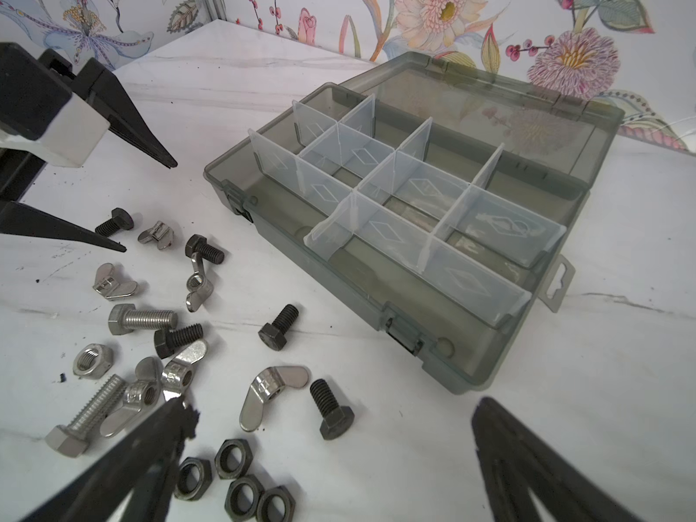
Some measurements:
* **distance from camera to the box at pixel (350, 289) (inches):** 8.5
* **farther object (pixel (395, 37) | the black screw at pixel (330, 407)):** pixel (395, 37)
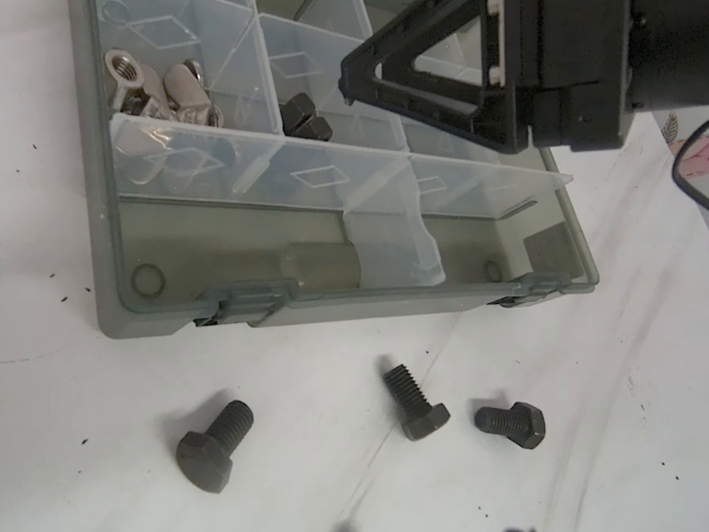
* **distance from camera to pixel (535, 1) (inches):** 6.7
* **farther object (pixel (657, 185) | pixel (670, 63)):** pixel (657, 185)
